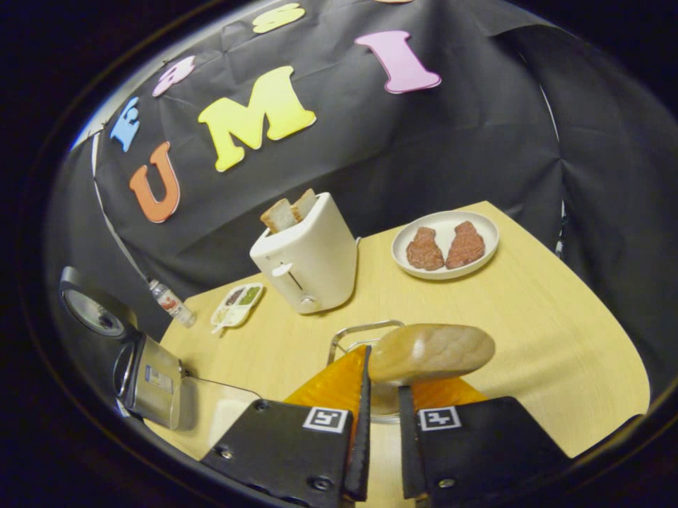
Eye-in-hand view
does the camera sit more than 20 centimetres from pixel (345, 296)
Yes.

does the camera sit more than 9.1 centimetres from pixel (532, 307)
Yes.

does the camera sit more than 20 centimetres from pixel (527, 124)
Yes.

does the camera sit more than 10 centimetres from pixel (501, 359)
Yes.

